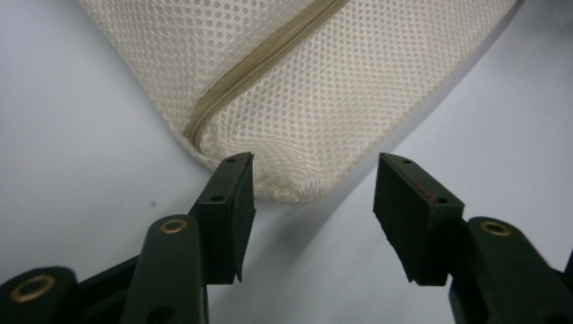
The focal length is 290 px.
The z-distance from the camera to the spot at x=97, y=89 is 14.7 cm.
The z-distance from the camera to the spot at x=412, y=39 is 17.4 cm.
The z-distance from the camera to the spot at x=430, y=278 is 7.3 cm.
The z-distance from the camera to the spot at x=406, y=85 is 17.0 cm.
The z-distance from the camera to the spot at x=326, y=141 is 14.8 cm.
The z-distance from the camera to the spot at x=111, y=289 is 6.3 cm.
